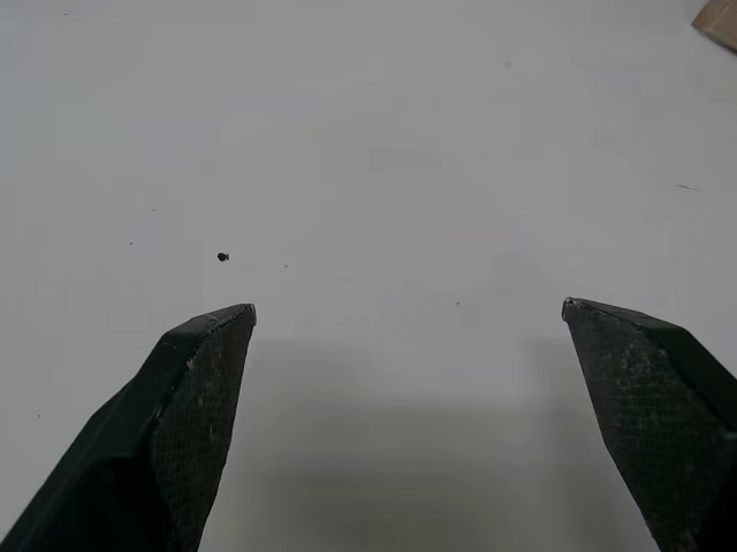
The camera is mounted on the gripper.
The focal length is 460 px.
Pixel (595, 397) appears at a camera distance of 88 mm.
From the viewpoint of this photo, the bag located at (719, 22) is 223 mm away.
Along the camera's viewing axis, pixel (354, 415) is 107 mm out.
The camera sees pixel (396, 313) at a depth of 131 mm.
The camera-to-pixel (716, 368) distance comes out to 66 mm.
